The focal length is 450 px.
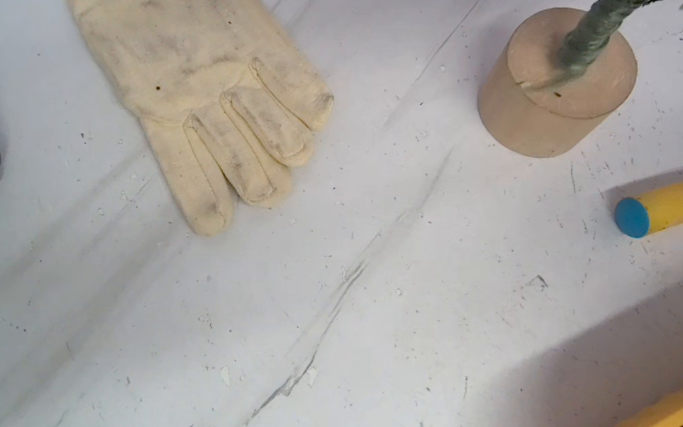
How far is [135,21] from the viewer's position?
13.88 inches

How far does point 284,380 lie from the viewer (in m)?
0.280

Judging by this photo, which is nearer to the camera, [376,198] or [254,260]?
[254,260]

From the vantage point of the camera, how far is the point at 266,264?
30.4 cm

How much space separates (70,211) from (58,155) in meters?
0.045

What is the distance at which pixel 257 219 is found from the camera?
0.313 m

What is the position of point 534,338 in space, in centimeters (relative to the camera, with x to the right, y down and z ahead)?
(11.9, 7.5, 30.2)

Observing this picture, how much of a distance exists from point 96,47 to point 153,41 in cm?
4.4

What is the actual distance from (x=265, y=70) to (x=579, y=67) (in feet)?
0.671

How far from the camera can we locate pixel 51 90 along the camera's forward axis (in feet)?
1.097

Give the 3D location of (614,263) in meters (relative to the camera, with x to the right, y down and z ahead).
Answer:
(0.174, 0.032, 0.324)

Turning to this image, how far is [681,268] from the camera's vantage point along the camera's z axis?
326 millimetres

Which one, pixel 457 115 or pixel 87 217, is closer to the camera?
pixel 87 217

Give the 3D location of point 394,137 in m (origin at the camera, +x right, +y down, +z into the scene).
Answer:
(0.035, -0.051, 0.343)

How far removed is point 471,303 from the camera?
30.6cm

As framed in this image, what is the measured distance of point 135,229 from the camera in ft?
0.997

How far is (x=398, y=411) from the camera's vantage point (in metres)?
0.280

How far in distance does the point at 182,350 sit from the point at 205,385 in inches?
1.04

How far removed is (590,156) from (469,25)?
0.417 feet

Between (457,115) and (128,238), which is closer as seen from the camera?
(128,238)

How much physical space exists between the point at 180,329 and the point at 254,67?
19.0 cm
